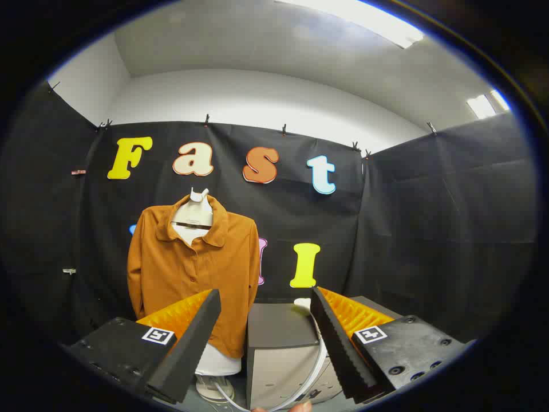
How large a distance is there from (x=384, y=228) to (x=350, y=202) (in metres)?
0.294

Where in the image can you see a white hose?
(316, 367)

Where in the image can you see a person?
(302, 407)

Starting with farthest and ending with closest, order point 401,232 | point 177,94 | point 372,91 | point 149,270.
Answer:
point 372,91 → point 177,94 → point 401,232 → point 149,270

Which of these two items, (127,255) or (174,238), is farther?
(127,255)

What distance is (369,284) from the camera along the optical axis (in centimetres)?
94.7

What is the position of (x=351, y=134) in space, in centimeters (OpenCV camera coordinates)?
(68.8, -74.0, 146.8)

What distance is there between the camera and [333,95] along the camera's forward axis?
1595mm

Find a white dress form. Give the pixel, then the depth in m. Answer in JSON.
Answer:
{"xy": [194, 212], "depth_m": 0.557}

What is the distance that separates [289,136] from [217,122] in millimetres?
480

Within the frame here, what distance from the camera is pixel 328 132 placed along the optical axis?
1.317 metres

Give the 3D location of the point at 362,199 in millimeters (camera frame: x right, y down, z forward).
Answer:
(589, -58, 1165)

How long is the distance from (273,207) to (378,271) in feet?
2.500

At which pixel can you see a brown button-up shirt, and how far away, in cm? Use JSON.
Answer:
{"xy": [192, 269], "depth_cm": 49.7}

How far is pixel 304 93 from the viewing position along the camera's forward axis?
1.494m

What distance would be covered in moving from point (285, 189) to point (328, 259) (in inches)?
21.46

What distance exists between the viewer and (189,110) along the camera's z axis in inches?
45.52

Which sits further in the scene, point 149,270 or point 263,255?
point 263,255

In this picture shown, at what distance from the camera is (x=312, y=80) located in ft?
5.336

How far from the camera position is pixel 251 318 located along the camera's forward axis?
50.3cm

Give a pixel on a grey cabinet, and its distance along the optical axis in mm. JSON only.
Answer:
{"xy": [277, 326], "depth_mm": 454}

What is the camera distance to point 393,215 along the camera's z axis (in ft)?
3.091
